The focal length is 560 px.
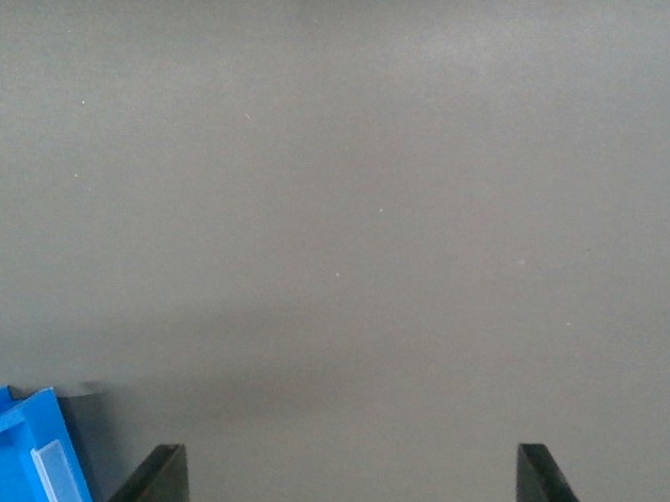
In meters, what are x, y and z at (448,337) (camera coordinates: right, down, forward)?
(0.120, 0.091, 0.583)

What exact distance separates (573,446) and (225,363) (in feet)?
1.294

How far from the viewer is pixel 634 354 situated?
0.576 m

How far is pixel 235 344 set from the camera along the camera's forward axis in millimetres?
597

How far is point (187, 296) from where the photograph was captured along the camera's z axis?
1.932 ft

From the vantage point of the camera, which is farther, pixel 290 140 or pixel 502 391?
pixel 502 391

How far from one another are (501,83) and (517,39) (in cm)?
4.2

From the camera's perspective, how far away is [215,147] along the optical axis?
55.6 centimetres

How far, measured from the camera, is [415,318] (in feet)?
1.905

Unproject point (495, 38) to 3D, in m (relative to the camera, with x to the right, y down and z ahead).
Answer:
(0.151, -0.200, 0.521)

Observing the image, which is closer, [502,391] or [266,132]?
[266,132]

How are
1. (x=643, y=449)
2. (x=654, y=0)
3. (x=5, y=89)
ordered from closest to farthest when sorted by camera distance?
(x=654, y=0)
(x=5, y=89)
(x=643, y=449)

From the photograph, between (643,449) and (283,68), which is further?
(643,449)

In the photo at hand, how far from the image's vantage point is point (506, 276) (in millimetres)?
566

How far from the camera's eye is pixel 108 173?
0.567 metres

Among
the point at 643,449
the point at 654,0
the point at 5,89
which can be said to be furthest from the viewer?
the point at 643,449

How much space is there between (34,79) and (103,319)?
0.795 ft

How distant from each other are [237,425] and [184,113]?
33.0 centimetres

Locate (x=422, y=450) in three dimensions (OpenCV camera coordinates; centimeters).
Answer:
(9.8, 22.2, 61.1)

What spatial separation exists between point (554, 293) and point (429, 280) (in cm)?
13.2

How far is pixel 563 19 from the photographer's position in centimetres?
51.4

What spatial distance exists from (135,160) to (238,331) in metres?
0.198

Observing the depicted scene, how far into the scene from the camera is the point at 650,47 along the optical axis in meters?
0.514
